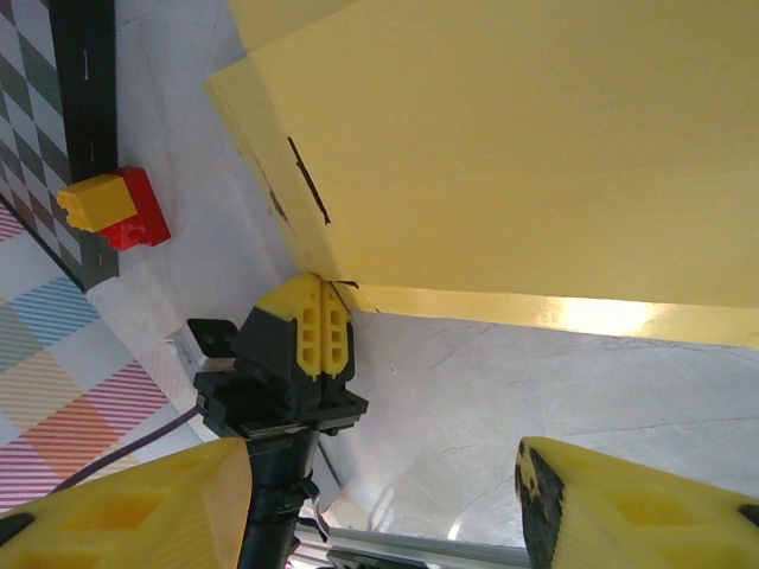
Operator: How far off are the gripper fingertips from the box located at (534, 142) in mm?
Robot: 131
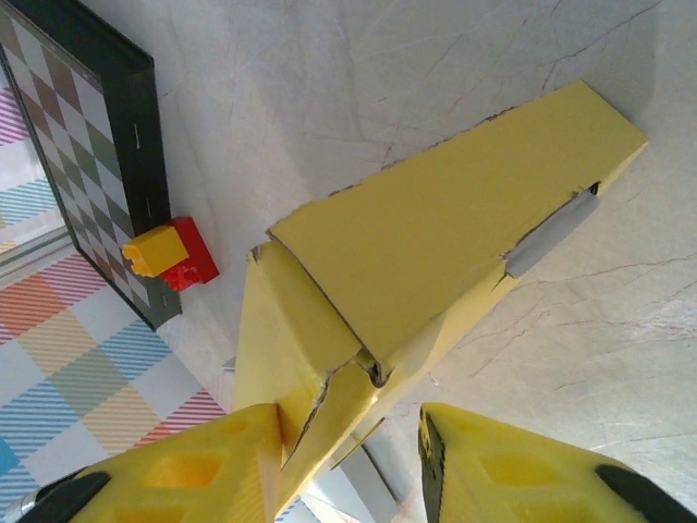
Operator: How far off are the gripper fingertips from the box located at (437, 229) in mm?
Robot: 46
